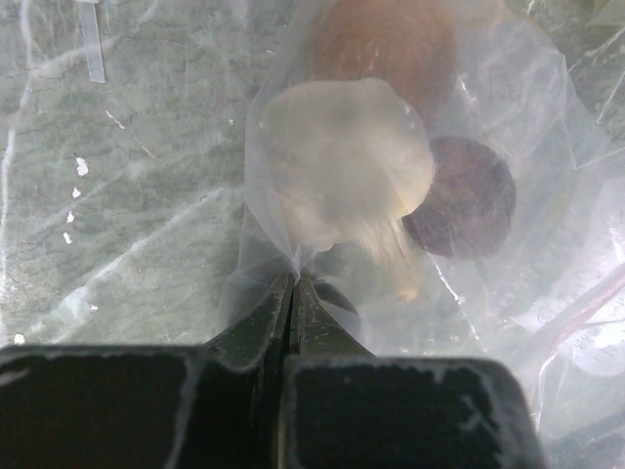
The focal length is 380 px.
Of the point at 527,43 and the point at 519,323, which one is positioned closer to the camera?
the point at 527,43

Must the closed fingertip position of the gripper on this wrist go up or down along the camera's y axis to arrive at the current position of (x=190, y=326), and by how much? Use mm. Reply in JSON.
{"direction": "down", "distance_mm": 27}

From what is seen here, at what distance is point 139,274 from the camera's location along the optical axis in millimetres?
172

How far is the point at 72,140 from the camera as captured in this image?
0.467ft

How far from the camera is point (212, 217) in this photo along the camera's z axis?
175 mm

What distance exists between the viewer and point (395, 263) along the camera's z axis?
0.758 ft

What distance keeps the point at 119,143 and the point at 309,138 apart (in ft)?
0.267

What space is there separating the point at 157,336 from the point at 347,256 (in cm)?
10.8

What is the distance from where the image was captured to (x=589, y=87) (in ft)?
0.766

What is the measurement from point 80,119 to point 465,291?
0.796 feet

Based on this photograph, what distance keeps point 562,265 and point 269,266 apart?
23.3 cm

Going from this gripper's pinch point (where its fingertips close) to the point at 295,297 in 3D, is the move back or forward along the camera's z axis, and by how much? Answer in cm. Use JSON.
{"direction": "back", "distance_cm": 2.9}

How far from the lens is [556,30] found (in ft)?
0.680

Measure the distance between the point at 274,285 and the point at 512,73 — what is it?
182 mm

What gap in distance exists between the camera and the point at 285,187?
7.38 inches

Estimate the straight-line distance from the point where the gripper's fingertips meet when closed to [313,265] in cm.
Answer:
6.4

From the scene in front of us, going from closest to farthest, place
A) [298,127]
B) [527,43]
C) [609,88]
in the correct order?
[298,127] < [527,43] < [609,88]

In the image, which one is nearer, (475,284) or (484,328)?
(475,284)

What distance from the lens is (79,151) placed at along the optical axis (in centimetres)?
14.5

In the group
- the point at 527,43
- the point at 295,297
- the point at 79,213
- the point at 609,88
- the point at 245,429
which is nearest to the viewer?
the point at 245,429

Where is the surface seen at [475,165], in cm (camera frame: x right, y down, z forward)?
(9.7, -4.2, 22.6)

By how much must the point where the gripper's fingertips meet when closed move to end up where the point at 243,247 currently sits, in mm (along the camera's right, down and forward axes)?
(-35, -14, 40)

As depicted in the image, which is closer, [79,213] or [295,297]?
[295,297]

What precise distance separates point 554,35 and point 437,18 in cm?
7.7

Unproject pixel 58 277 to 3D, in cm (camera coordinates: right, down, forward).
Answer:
(-10.7, 1.7, 15.9)

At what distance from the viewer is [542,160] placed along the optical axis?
243mm

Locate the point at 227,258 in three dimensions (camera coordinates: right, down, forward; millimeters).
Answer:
(-41, 10, 186)
